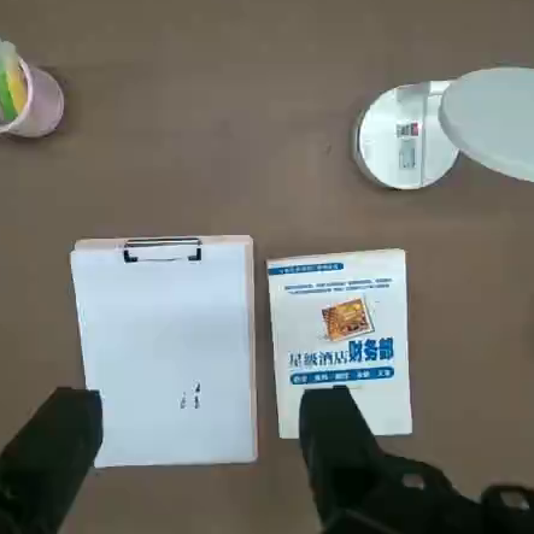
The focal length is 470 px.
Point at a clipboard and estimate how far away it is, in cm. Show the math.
Pixel: (164, 304)
Endpoints: (82, 353), (253, 349)
Apparent size = √((253 - 82)² + (353 - 349)²) = 171 px
True size ≈ 22.1 cm
Distance = focal length × true size / apparent size = 470 × 22.1 / 171 = 60.7 cm
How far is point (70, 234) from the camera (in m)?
0.582
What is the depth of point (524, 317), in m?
0.599
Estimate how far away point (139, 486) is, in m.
0.638
